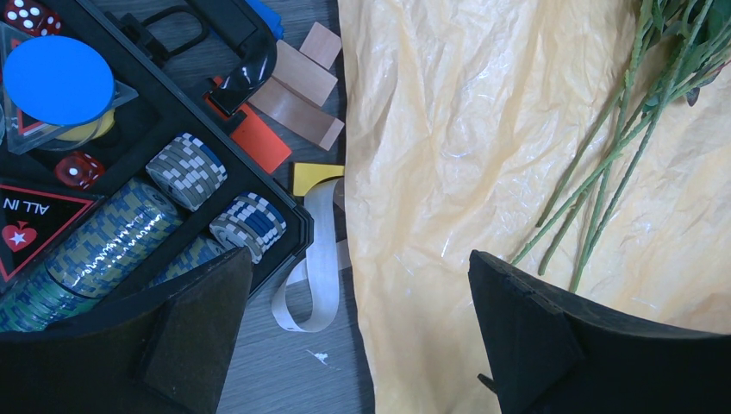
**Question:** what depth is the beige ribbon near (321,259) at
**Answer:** Estimated at 297 millimetres.

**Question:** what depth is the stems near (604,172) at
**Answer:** Estimated at 363 millimetres.

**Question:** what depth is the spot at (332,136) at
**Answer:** Estimated at 278 millimetres.

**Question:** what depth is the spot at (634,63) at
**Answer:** Estimated at 348 millimetres.

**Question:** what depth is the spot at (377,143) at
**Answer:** Estimated at 279 millimetres.

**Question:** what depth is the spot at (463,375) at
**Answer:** Estimated at 359 millimetres.

